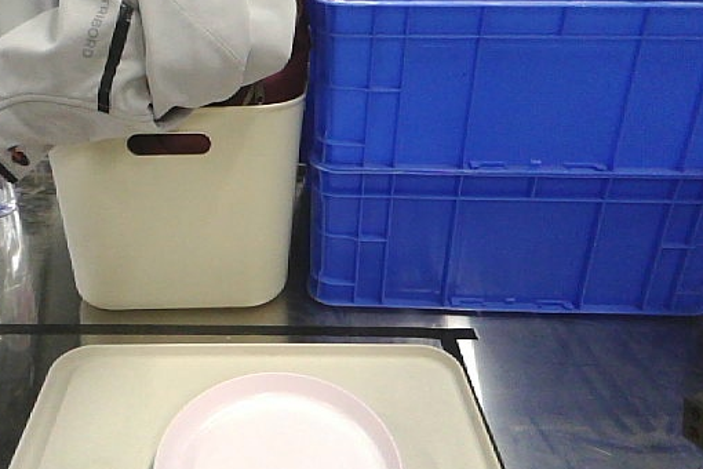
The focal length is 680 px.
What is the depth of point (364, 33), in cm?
59.7
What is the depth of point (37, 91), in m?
0.517
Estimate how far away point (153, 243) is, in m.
0.673
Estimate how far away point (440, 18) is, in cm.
59.4
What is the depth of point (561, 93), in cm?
62.2
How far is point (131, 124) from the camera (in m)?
0.525
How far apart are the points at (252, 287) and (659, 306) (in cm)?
42.2
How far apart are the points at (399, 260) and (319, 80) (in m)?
0.202
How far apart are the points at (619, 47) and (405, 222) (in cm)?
24.6
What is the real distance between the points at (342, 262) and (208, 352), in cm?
16.5
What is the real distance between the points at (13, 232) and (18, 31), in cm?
40.5
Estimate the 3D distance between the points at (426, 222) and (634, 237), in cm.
20.9
